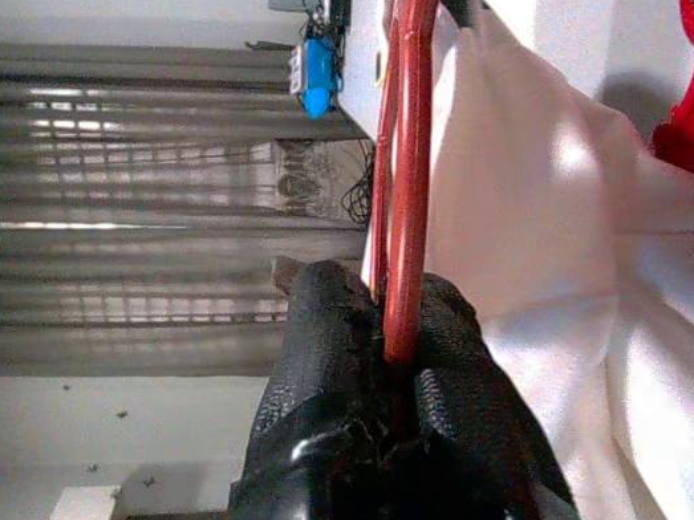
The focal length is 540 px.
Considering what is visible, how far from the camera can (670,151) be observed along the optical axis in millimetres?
199

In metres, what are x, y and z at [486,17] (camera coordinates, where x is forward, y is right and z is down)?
(0.193, 0.050, -0.088)

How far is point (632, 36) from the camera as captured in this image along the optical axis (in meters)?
0.224

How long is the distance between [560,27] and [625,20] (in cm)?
5.8

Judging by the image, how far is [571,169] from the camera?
0.178m

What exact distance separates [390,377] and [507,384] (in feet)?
0.046

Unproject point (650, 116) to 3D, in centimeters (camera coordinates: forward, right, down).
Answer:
(21.0, 11.8, -5.6)

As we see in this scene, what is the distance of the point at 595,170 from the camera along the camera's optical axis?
0.178 meters

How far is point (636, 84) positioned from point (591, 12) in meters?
0.056

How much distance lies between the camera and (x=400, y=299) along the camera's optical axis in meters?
0.066

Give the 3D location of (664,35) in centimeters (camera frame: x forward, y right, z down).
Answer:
(20.5, 12.1, -8.6)

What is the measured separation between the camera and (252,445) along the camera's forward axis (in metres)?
0.062

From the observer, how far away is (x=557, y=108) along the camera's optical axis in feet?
0.614

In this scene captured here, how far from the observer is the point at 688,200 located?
17.9 centimetres

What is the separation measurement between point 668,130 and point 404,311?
180 millimetres

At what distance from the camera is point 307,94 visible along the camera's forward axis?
127.7 centimetres
